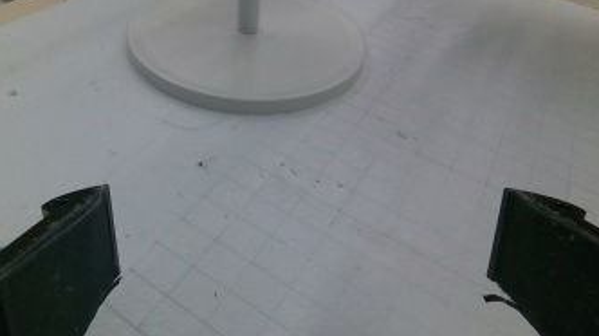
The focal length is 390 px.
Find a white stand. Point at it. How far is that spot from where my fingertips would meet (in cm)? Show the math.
Where the fingertips would meet: pixel (297, 206), depth ≈ 11.4 cm
White stand: pixel (228, 65), depth ≈ 30.8 cm
Forward = object depth - fingertip depth = 30.8 - 11.4 = 19.4 cm
Right of the fingertips ≈ -3.7 cm
Down from the fingertips ≈ -9.8 cm
Distance = √(forward² + right² + down²) = √(19.4² + (-3.7)² + (-9.8)²) = 22.0 cm
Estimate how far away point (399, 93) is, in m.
0.324
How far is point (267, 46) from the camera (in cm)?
33.4
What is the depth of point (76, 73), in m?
0.305
